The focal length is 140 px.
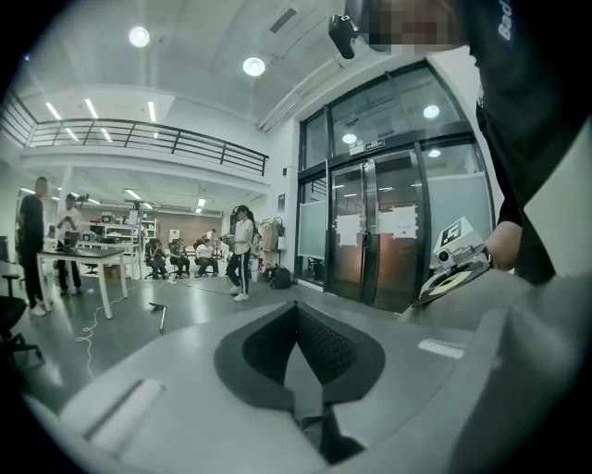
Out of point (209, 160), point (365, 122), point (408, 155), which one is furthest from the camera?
point (209, 160)

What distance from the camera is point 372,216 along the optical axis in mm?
2120

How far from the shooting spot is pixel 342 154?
97.56 inches

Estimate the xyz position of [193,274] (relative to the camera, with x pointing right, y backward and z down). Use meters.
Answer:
(-2.922, -3.418, 1.191)

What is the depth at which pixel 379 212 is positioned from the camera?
202.8 centimetres

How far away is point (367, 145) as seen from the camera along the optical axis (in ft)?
6.780

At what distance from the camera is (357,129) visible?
2410mm

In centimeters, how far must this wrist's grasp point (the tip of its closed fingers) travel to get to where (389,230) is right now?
230.2

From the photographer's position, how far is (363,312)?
1.823 meters

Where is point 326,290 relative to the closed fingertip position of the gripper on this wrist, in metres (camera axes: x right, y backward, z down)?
(0.614, -2.568, 1.105)

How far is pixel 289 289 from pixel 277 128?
487.5 cm

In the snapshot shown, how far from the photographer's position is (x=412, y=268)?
1.620m

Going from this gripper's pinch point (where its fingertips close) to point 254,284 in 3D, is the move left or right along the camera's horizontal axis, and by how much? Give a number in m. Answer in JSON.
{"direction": "left", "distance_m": 0.919}

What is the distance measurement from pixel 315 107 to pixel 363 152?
2308 millimetres

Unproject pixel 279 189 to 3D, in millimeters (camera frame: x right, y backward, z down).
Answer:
(-416, -3627, -1176)

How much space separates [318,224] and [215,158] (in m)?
3.230

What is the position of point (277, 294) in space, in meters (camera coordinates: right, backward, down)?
(-0.329, -2.502, 1.168)

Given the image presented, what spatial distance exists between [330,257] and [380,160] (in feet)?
6.576

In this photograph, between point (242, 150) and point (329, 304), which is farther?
point (242, 150)

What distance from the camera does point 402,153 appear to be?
5.565 feet

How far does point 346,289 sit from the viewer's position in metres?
2.406

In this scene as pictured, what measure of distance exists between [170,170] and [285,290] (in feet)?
12.095

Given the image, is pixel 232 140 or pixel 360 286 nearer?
pixel 360 286

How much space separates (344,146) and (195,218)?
7166 millimetres

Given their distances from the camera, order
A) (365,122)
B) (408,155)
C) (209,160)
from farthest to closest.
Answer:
1. (209,160)
2. (365,122)
3. (408,155)

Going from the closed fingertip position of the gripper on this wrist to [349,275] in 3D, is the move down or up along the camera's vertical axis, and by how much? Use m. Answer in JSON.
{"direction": "down", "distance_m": 0.715}

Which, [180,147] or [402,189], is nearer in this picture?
[402,189]
